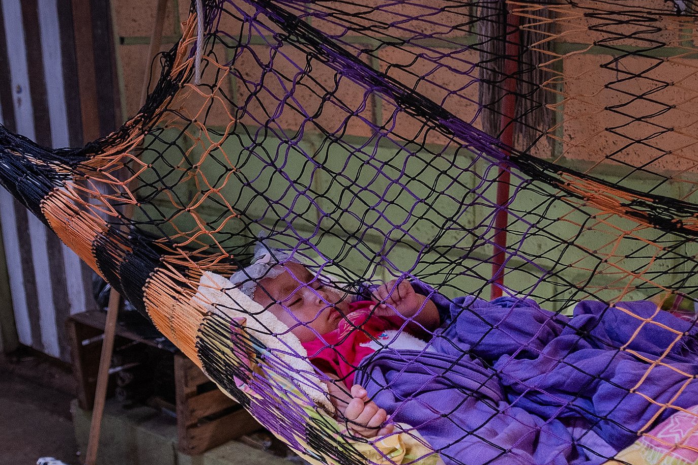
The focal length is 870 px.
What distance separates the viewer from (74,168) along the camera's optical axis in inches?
60.2

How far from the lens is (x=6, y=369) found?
3.26 m

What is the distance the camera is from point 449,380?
1318mm

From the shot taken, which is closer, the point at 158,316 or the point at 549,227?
the point at 158,316

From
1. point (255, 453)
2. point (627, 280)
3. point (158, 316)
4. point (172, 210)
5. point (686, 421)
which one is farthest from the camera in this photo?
point (172, 210)

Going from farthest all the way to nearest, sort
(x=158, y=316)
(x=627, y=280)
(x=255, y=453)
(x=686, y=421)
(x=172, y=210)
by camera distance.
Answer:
(x=172, y=210) → (x=255, y=453) → (x=627, y=280) → (x=158, y=316) → (x=686, y=421)

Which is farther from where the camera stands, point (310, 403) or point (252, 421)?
point (252, 421)

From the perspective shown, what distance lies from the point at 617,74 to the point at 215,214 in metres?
1.21

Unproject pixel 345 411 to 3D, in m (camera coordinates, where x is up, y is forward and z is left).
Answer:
(-0.26, 1.23, 0.01)

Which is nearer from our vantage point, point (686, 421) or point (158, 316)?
point (686, 421)

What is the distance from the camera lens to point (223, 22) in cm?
230

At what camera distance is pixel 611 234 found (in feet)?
5.48

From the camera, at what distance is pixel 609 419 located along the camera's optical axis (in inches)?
45.3

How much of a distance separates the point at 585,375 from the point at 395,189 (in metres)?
0.86

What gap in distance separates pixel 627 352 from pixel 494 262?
0.50m

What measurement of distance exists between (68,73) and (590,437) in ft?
6.98

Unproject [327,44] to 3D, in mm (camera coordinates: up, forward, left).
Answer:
(253, 1201, 27)

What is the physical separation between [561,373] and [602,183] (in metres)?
0.31

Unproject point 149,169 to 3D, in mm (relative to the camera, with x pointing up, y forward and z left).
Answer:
(182, 2642, 590)

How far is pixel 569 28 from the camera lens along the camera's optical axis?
171 centimetres

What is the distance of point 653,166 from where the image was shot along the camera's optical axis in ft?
5.42

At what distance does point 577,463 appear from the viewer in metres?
1.13

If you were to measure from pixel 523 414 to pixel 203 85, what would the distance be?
3.14 ft
